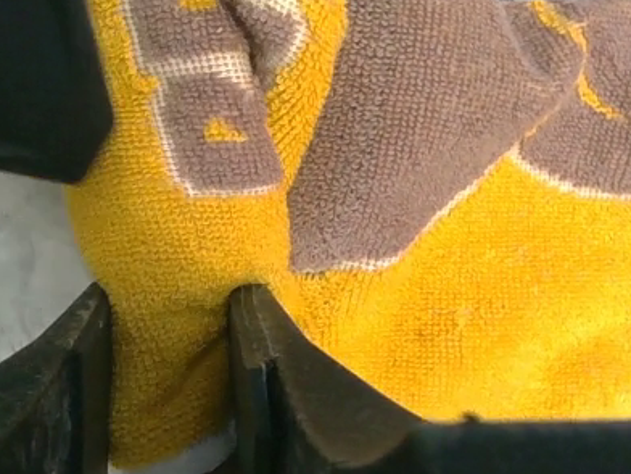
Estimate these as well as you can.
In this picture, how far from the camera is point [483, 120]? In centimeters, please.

about 15.4 cm

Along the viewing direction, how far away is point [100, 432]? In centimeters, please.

about 10.9 cm

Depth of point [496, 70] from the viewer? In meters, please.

about 0.152 m

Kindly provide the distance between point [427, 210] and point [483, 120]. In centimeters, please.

about 2.2 cm

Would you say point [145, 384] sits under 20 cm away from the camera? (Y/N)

Y

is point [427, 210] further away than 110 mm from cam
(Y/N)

Y

